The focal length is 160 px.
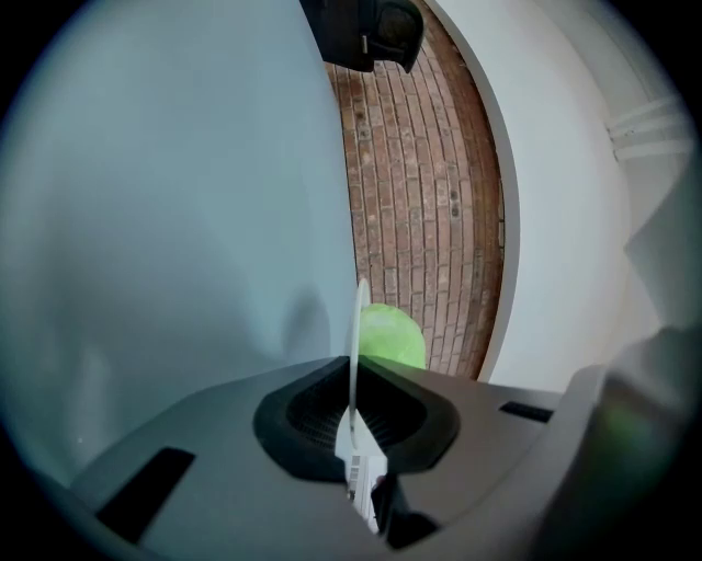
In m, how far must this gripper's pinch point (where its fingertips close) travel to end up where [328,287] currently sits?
0.180

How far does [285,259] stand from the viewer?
14.7 centimetres

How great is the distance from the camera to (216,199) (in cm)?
7.0

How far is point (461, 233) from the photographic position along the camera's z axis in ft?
1.961

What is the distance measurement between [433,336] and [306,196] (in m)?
0.793

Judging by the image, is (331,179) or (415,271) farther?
(415,271)

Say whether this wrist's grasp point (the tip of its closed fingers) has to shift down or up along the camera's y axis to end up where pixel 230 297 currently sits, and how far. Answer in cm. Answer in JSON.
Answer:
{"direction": "up", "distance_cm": 4.2}

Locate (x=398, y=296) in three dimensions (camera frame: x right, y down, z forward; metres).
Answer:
(0.205, 0.080, 0.690)

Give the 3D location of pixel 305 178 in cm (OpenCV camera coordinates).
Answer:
(-6.1, -13.4, 19.8)

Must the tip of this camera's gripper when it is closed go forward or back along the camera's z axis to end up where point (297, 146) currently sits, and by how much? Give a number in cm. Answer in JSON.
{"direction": "forward", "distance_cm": 6.1}

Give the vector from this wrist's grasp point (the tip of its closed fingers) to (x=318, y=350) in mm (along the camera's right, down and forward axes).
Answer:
(-52, 46, 104)

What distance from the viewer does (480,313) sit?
2.188 ft

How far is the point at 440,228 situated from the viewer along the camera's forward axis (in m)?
0.604

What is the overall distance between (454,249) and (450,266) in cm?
7.6

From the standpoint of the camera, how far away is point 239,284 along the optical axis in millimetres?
89

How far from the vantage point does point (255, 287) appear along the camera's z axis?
103 mm

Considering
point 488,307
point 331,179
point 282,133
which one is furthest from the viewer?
point 488,307

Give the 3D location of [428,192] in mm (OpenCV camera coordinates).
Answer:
(305, -338, 574)

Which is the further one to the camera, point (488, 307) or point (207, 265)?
point (488, 307)

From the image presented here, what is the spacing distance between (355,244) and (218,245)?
59.8 centimetres

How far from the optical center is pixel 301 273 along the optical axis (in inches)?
7.03

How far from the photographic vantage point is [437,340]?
2.369 feet

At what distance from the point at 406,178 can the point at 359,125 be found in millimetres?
297

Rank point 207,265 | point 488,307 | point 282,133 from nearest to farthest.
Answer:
point 207,265
point 282,133
point 488,307

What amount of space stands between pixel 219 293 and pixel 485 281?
34.49 inches

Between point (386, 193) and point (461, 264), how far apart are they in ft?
1.411

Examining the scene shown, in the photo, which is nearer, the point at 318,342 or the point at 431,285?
the point at 318,342
